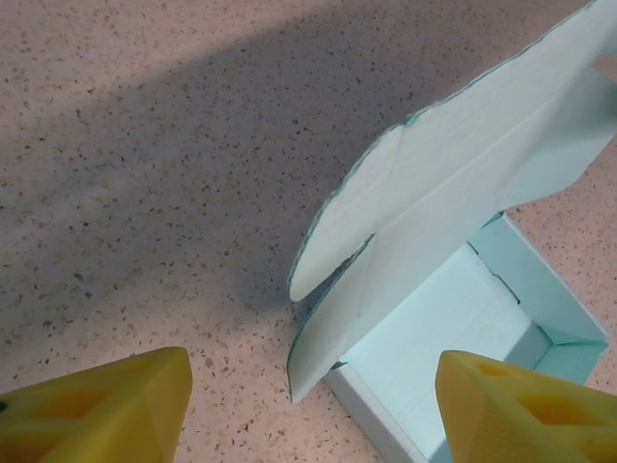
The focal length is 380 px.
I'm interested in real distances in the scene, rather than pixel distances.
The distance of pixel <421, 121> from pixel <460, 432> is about 6.6 cm.
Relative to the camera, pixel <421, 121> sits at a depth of 7.2 cm.
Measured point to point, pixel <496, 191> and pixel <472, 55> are 22.9 cm apart.
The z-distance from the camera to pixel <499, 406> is 6.4 cm.
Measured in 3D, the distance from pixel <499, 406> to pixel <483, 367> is 1.5 cm.
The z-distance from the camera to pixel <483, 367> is 7.9 cm.
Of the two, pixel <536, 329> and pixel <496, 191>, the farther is pixel <536, 329>.
